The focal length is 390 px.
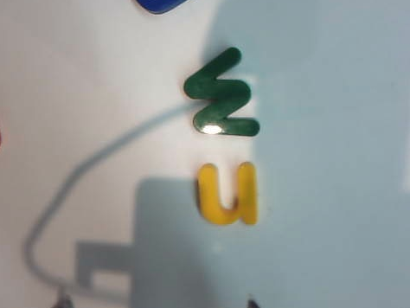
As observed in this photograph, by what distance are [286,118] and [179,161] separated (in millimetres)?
44

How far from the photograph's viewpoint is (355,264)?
0.491 feet

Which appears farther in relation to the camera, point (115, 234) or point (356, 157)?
point (115, 234)

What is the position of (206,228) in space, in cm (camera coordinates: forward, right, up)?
(15.7, 0.1, -3.0)

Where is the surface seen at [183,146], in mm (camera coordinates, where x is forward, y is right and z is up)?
(152, -8, 3)

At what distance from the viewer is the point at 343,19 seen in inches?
5.36

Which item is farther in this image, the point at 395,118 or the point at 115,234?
the point at 115,234

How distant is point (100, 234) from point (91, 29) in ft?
0.273

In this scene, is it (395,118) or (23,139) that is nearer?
(395,118)

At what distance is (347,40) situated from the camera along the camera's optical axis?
0.450 feet

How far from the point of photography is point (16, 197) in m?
0.168

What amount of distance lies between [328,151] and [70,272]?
0.388ft

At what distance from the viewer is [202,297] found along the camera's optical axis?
162 mm

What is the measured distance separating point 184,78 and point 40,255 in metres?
0.100

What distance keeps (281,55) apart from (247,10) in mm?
20

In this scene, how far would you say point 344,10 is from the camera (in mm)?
136

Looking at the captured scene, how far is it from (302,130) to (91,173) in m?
0.085

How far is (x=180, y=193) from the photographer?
6.13 inches

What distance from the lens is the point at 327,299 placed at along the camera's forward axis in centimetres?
15.4

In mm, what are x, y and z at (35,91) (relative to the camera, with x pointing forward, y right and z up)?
(158, -69, 25)

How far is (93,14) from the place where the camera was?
5.88 inches
